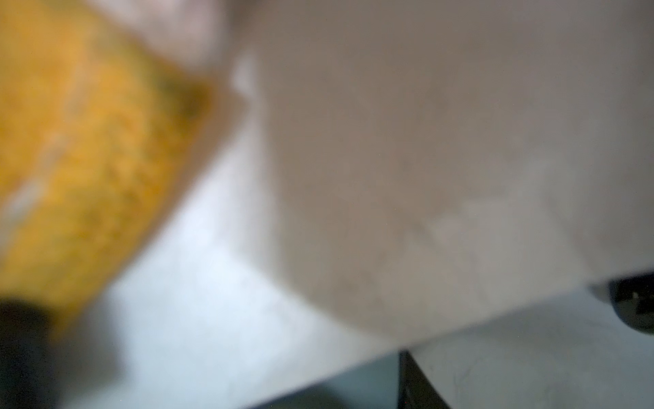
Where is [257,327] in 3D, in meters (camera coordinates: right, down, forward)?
(-0.011, 0.020, 0.040)

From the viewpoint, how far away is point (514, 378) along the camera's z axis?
0.12 metres

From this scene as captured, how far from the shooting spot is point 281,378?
40mm

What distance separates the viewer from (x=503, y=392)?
0.400ft

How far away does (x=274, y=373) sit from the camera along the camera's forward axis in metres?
0.04

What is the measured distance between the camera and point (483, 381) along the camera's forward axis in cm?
12.6

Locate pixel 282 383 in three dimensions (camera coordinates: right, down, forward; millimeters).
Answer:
(-7, 29, 40)

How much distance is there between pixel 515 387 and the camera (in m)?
0.12

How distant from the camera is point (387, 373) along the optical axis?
6.7cm

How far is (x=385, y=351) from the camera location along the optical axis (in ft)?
0.13

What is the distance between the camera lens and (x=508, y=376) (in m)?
0.12
